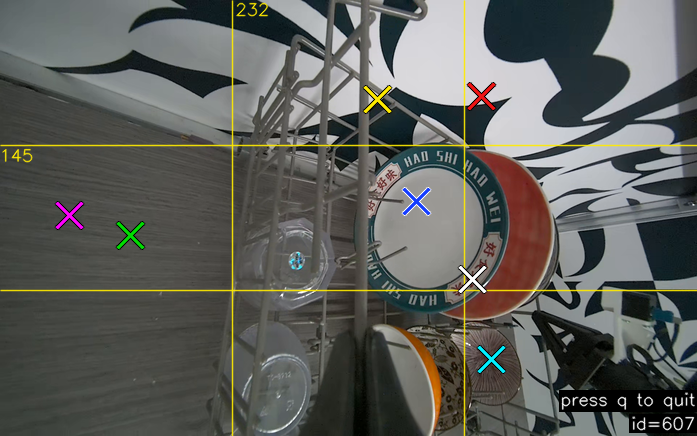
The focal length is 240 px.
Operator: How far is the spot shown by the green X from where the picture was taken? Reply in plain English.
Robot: Roughly 23.4 cm.
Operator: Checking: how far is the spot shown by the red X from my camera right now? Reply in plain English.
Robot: Estimated at 28.2 cm.
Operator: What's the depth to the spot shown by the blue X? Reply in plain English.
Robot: Somewhere near 32.5 cm.
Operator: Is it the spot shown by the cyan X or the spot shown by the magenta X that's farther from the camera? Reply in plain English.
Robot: It would be the spot shown by the cyan X.
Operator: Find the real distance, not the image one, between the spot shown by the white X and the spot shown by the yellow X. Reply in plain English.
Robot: About 21.6 cm.
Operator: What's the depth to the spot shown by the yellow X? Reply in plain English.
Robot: Somewhere near 28.2 cm.
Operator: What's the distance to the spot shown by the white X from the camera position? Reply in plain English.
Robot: Depth: 26.6 cm.
